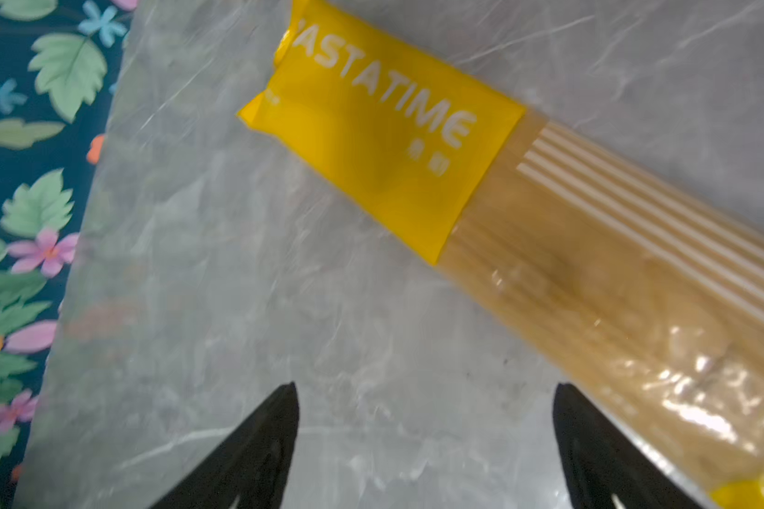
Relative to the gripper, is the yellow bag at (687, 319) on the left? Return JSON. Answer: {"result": false}
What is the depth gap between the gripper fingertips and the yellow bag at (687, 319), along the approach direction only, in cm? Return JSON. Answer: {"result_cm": 1.9}
